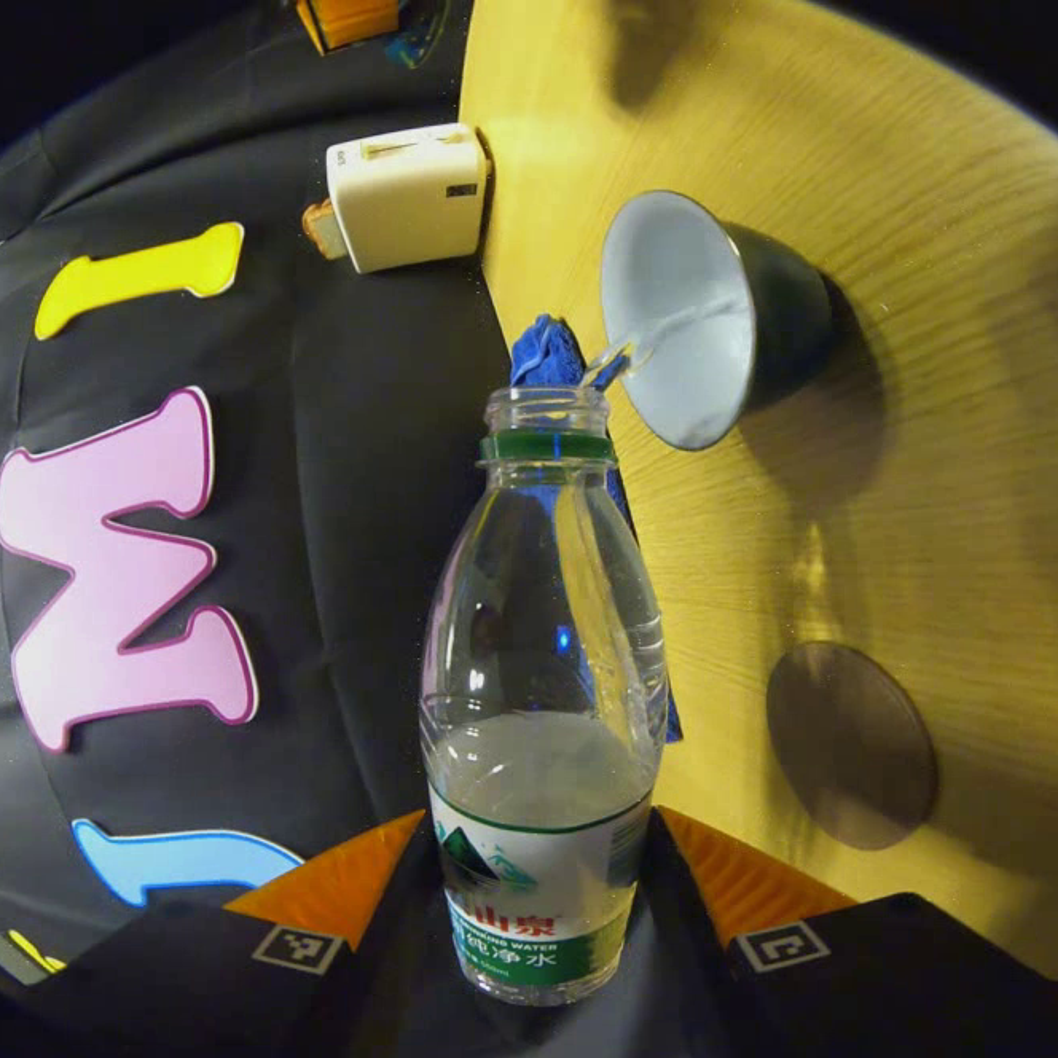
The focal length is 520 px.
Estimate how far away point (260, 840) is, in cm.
41.3
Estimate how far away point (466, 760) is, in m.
0.102
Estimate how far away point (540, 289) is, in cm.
39.1
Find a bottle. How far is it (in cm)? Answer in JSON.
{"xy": [540, 700], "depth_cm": 9.8}
